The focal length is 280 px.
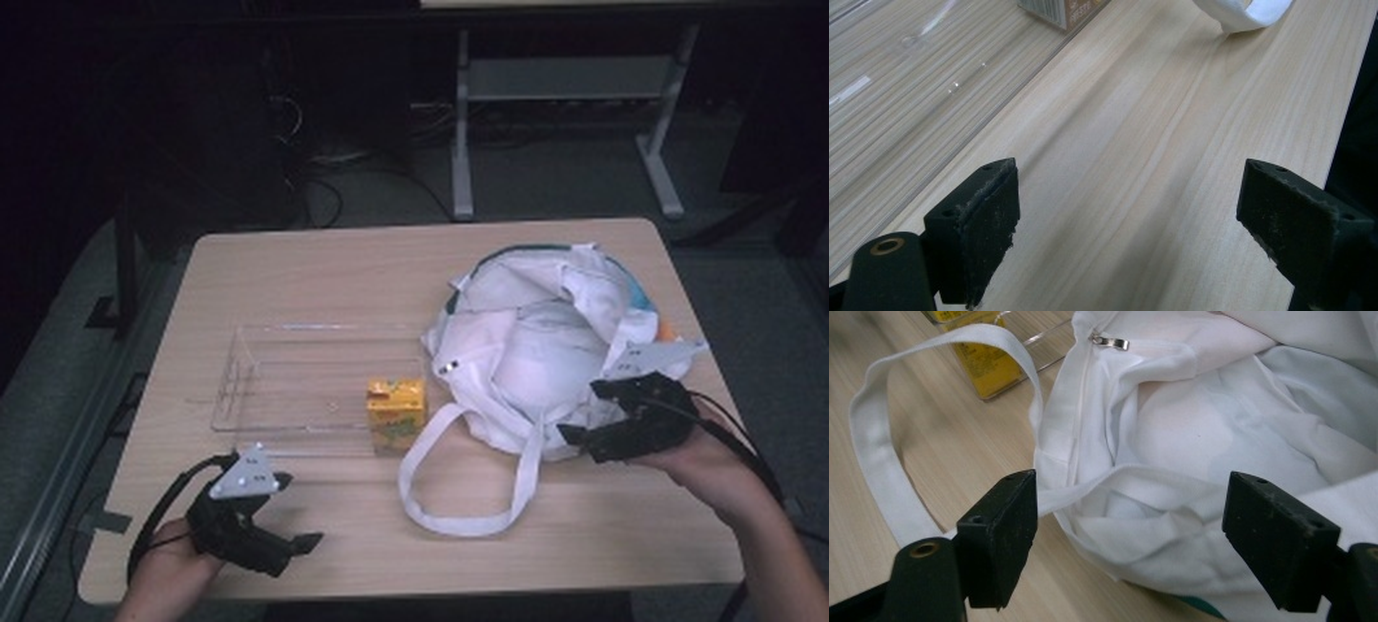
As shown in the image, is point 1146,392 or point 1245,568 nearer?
point 1245,568

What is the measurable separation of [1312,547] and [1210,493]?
70mm

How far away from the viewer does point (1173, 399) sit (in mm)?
239

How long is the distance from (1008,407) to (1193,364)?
0.508 feet

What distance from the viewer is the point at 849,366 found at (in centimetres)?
27.3

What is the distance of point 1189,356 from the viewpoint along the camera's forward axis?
205 millimetres

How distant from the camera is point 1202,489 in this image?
0.141m

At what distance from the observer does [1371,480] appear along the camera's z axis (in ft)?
0.366

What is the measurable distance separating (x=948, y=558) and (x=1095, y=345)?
233 mm

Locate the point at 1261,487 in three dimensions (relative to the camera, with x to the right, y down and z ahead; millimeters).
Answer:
(47, 6, 83)

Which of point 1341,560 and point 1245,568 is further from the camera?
point 1245,568

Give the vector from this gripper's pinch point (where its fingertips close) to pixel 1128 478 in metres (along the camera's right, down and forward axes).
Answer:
(0.006, -0.002, 0.052)

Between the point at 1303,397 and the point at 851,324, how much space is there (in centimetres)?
45.1

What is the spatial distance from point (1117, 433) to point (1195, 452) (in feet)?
0.219

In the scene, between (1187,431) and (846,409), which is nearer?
(1187,431)

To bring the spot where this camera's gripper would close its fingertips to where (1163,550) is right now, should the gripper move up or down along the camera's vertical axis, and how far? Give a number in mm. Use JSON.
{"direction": "down", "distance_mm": 29}

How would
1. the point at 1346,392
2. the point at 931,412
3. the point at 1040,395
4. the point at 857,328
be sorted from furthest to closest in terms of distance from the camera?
the point at 857,328 > the point at 931,412 > the point at 1346,392 > the point at 1040,395

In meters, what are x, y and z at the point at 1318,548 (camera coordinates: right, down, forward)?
(0.050, 0.019, 0.064)

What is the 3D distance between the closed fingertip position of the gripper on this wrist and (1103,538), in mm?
45

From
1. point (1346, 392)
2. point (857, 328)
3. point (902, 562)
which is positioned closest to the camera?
point (902, 562)

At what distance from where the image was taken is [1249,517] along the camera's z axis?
0.276 feet

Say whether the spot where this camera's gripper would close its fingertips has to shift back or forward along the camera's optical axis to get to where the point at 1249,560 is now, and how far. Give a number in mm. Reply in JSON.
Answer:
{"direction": "back", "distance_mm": 28}

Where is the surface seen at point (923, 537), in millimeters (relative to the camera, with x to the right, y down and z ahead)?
(-119, 47, 186)

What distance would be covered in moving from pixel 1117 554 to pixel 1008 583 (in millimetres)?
66

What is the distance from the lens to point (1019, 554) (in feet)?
0.266

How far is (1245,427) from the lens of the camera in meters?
0.227

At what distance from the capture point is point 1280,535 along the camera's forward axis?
0.071 m
